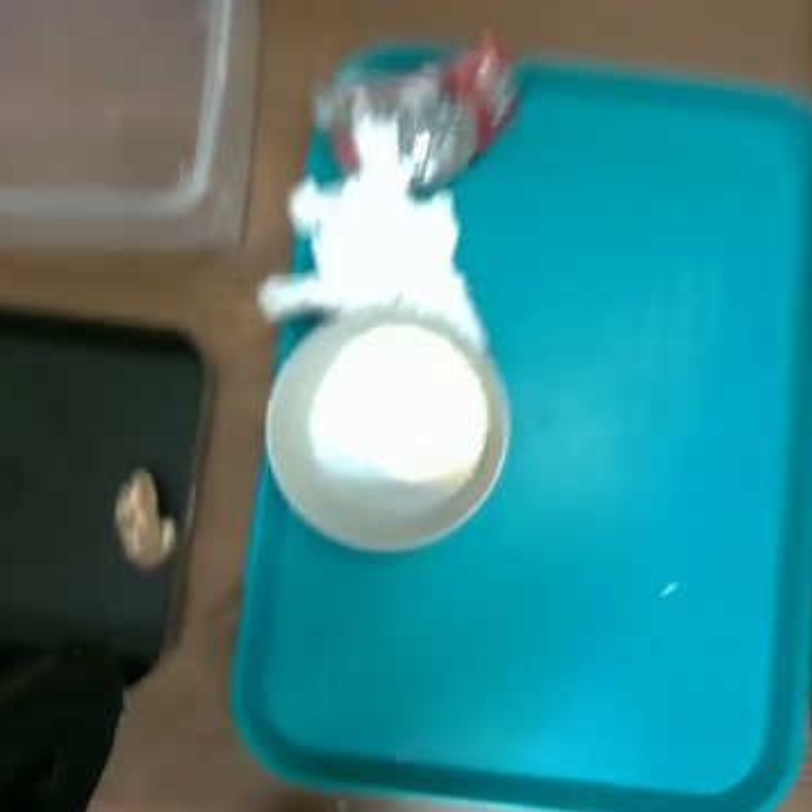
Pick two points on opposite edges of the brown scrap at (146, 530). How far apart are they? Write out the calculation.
Physical span: about 4.7 cm
Endpoints: (123, 484), (163, 563)
Span in pixels = sqrt((163 - 123)^2 + (563 - 484)^2) = 89 px
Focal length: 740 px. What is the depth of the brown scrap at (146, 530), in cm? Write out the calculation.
Distance from the camera = focal length * physical span / span in pixels = 740 * 4.7 / 89 = 39.1 cm
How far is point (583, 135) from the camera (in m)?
0.434
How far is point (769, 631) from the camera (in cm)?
40.3
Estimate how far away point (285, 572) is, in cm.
40.5
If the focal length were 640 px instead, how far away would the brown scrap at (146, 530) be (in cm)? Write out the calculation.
Distance from the camera = focal length * physical span / span in pixels = 640 * 4.7 / 89 = 33.8 cm
